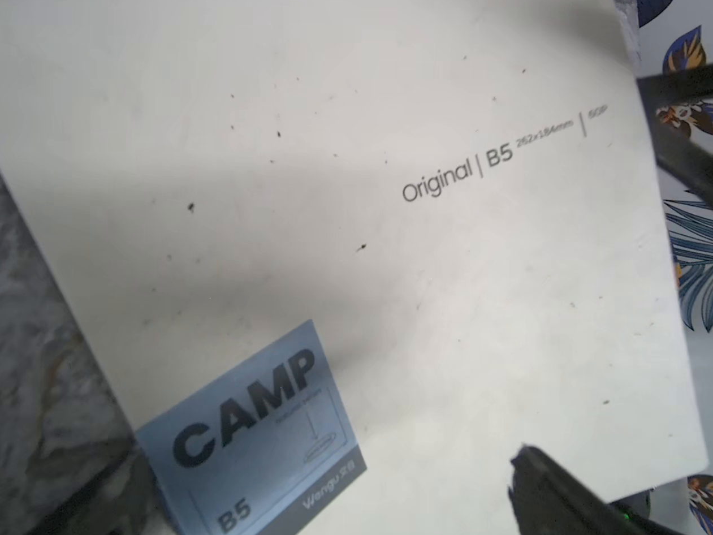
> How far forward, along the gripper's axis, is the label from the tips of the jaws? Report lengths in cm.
1.5
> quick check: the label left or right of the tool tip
left
